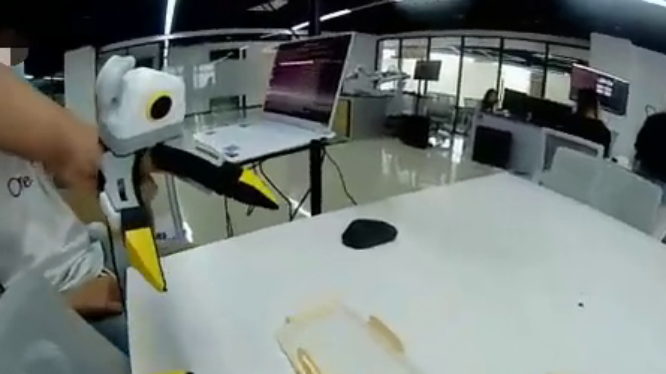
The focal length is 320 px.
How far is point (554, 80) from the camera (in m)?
4.07
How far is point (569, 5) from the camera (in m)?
2.93
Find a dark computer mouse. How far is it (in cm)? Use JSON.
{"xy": [364, 232], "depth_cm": 56.2}
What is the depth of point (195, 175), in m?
0.27
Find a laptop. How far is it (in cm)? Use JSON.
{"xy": [307, 75], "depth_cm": 71.0}
